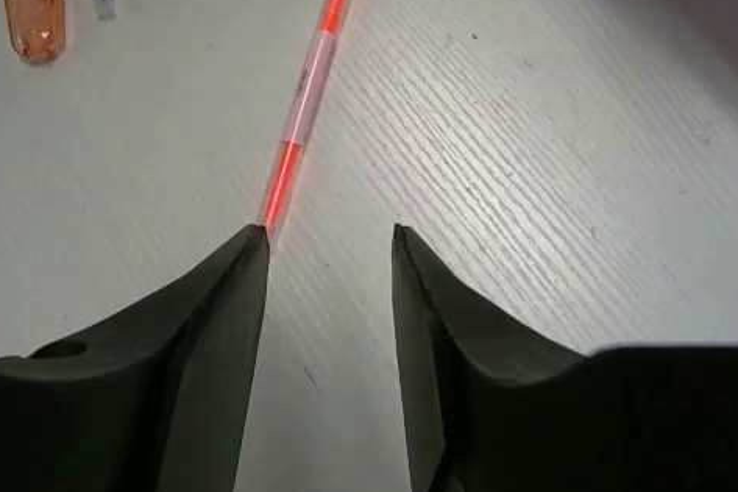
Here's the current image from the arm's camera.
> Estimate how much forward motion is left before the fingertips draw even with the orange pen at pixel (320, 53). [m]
About 0.112 m along the axis.
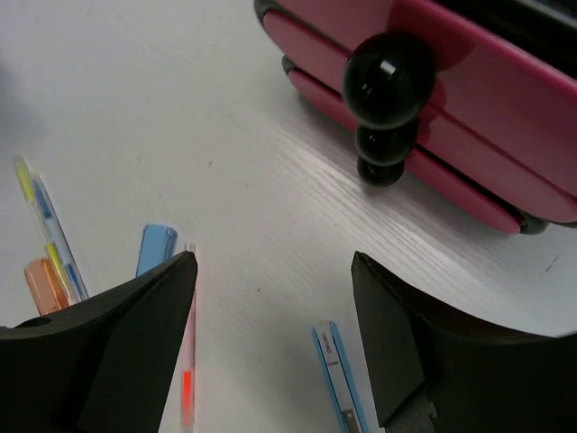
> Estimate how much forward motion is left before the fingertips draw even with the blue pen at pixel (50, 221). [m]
About 0.128 m along the axis.
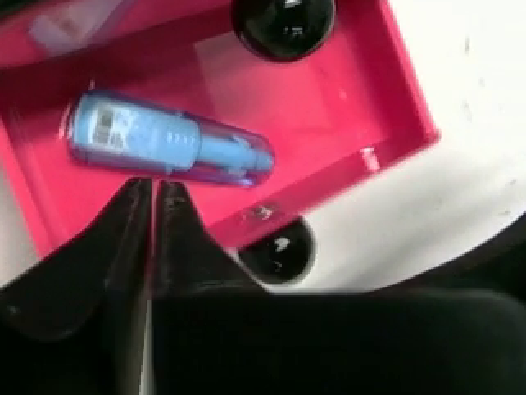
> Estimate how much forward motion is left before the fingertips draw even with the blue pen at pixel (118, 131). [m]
About 0.065 m along the axis.
